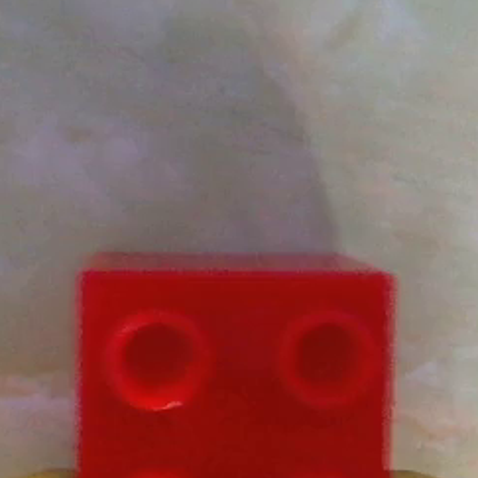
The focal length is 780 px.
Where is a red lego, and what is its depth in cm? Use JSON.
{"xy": [237, 372], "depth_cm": 7.6}
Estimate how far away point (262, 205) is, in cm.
9.5
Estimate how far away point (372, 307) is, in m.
0.077
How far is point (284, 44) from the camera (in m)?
0.094
